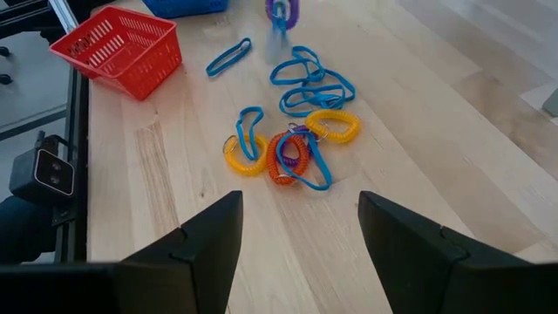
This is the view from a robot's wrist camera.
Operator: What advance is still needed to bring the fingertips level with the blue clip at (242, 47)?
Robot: 35.3 cm
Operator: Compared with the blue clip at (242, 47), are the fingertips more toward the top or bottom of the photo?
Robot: bottom
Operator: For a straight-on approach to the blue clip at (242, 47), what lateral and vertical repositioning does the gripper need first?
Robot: left 6.3 cm / up 5.8 cm
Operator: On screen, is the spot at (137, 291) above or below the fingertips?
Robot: below
